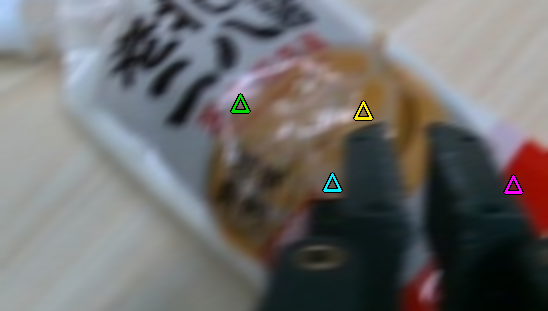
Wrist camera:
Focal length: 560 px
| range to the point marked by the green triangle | 15.6 cm |
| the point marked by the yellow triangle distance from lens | 15.5 cm |
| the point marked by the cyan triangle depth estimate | 14.7 cm |
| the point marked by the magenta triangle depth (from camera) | 15.1 cm |
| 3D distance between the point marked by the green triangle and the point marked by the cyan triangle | 3.4 cm |
